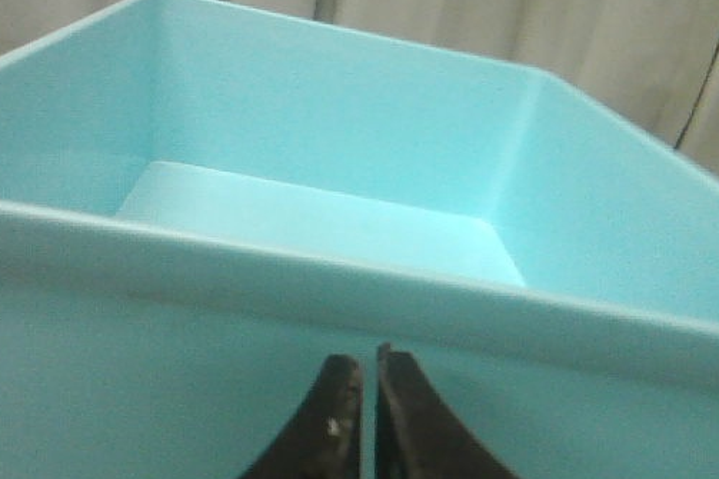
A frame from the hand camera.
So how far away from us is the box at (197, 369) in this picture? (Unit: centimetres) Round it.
14

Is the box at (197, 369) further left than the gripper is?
yes

